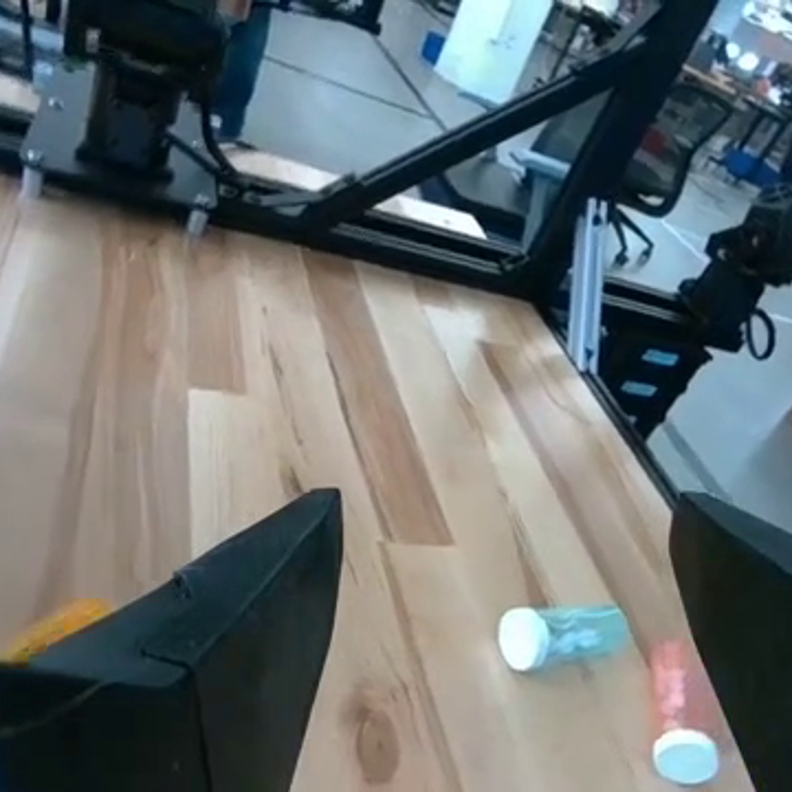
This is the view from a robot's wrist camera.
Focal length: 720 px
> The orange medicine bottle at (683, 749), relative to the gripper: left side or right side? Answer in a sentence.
Measured against the claw, the orange medicine bottle at (683, 749) lies right.
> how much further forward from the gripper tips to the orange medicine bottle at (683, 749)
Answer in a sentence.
The axial distance from the jaws to the orange medicine bottle at (683, 749) is 0.139 metres.
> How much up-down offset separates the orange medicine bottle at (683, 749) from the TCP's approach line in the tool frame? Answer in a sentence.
The up/down move of the end effector in its own frame that lines it up with the orange medicine bottle at (683, 749) is 0.189 metres down.
